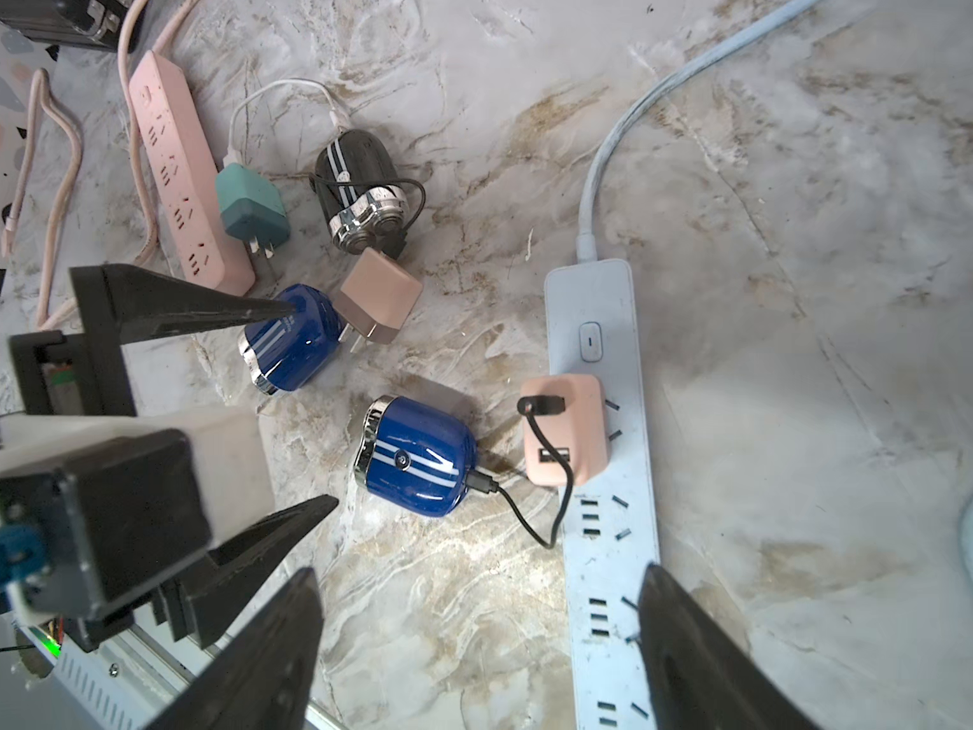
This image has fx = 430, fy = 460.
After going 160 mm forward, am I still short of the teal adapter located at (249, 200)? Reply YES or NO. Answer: YES
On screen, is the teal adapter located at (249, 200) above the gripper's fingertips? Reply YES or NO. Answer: YES.
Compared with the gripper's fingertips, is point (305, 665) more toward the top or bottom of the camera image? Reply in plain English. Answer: Point (305, 665) is nearer the bottom of the camera image than the gripper's fingertips.
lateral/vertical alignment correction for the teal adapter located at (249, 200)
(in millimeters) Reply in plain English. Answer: Depth aside, aligning with the teal adapter located at (249, 200) needs a move of 163 mm left and 39 mm up.
